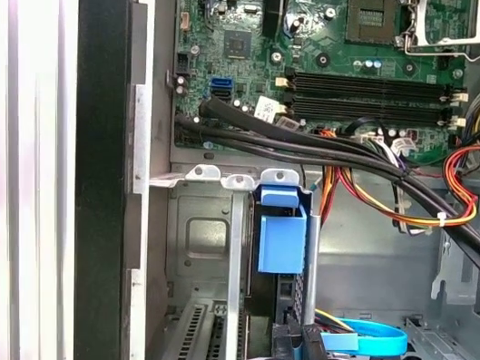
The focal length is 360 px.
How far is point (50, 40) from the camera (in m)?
0.296
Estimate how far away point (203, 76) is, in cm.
29.1
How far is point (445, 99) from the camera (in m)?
0.301
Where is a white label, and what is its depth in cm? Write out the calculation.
Position in the image: (268, 107)
Opposite edges: (255, 105), (276, 113)
Apparent size = √((276 - 255)² + (113 - 105)²) = 22 px
Real size ≈ 1.4 cm
Depth = focal length · real size / apparent size = 360 · 1.4 / 22 = 22.9 cm
